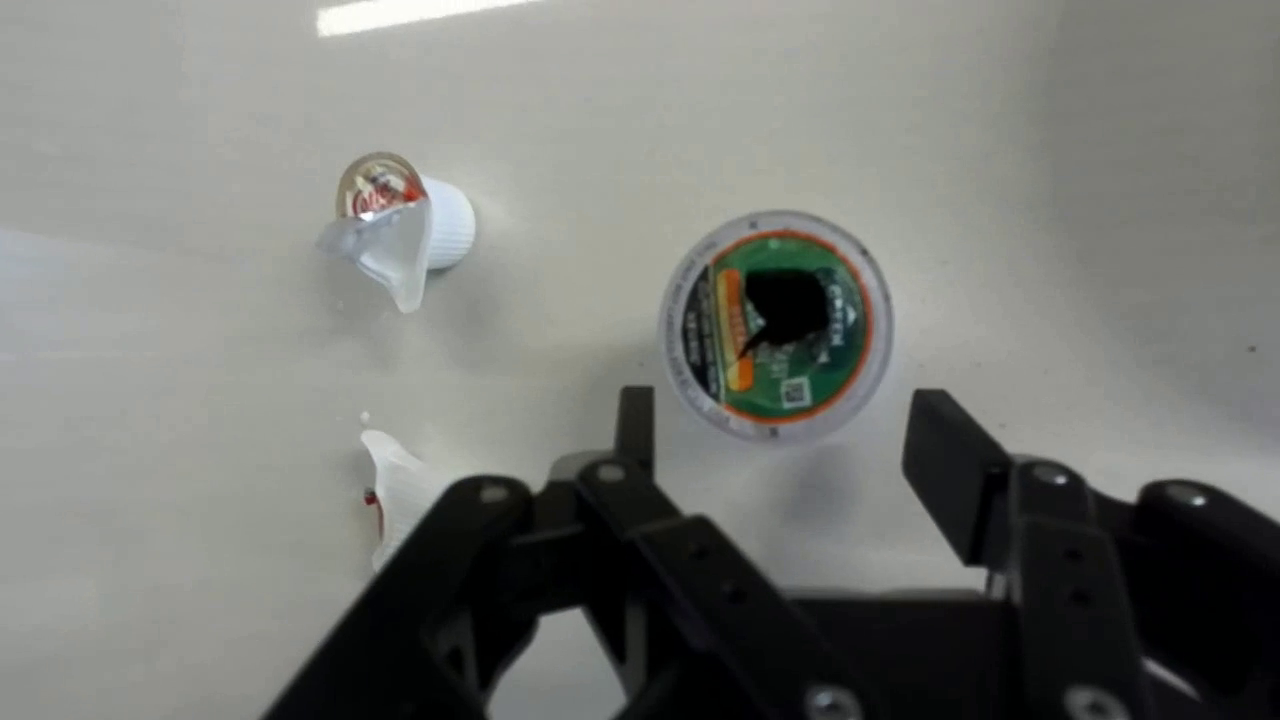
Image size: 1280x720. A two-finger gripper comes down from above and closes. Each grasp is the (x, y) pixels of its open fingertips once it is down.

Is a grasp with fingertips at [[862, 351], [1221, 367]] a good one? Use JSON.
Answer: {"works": false, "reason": "finger_hits_object"}

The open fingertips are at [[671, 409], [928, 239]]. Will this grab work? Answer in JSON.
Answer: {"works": true}

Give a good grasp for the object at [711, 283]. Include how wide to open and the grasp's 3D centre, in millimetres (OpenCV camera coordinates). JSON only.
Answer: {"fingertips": [[757, 472], [828, 187]], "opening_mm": 71, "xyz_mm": [36, -7, 179]}

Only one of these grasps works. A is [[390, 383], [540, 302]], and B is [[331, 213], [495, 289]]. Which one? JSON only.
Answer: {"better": "B", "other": "misses"}

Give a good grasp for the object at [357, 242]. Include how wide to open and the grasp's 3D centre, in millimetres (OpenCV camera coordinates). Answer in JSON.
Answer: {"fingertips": [[373, 340], [474, 117]], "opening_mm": 74, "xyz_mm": [-67, -39, 219]}

